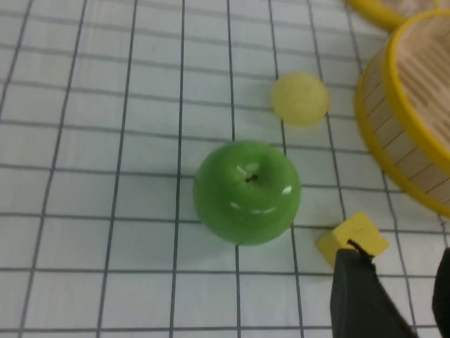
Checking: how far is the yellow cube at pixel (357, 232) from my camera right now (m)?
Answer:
It's 0.325 metres away.
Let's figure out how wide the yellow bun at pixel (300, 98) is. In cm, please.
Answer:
My estimate is 5.3 centimetres.
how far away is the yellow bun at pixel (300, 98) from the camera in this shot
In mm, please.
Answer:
It's 380 millimetres away.
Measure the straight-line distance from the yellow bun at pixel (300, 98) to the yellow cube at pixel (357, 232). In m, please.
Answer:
I get 0.130 metres.
